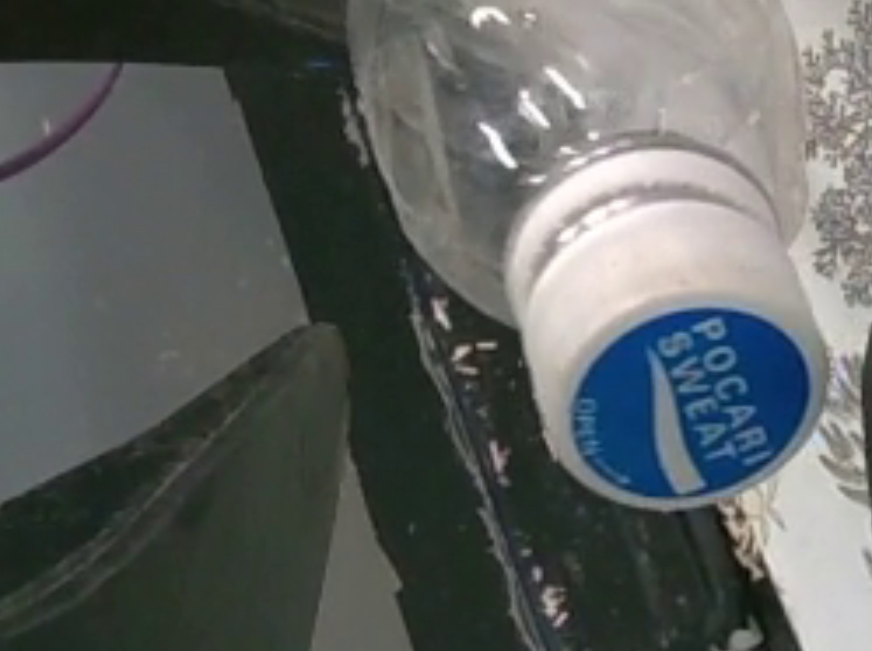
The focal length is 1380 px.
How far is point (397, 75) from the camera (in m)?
0.187
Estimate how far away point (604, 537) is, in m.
0.400
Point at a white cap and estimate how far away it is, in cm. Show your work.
Position in the image: (674, 351)
Endpoints: (607, 155), (721, 497)
Size in the image = √((721 - 607)² + (497 - 155)²) = 360 px
Actual size ≈ 3.7 cm
Distance = focal length × actual size / size in the image = 1380 × 3.7 / 360 = 14.2 cm
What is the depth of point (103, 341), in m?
0.598
